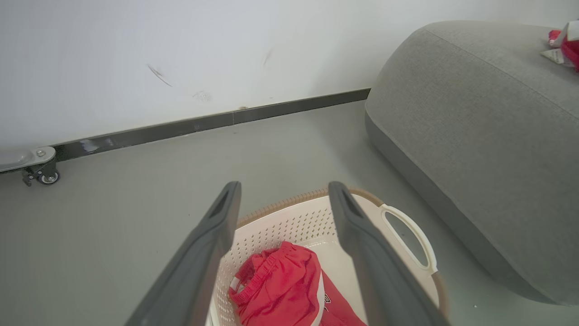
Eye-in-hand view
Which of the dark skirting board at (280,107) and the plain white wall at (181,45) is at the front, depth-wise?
plain white wall
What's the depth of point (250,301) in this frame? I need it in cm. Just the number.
30.4
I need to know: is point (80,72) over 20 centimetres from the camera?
Yes.
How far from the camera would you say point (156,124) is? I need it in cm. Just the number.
55.2
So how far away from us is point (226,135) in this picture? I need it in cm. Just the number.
61.9
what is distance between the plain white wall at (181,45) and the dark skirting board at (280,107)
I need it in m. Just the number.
0.319
